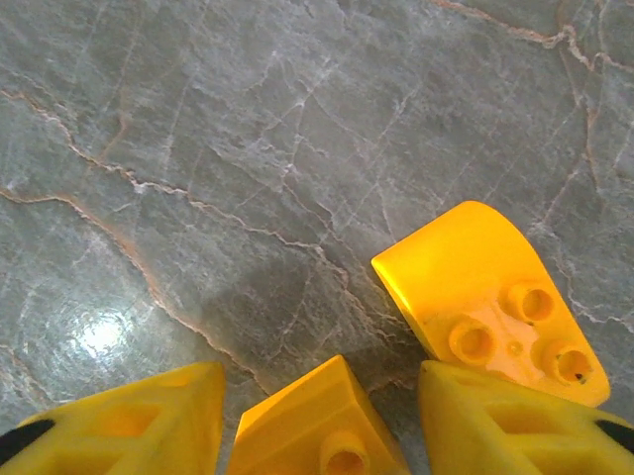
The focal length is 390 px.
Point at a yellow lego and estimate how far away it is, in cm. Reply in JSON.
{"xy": [474, 291], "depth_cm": 8.9}
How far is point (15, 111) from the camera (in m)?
0.098
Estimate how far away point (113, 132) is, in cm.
10.0
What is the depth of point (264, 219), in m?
0.103
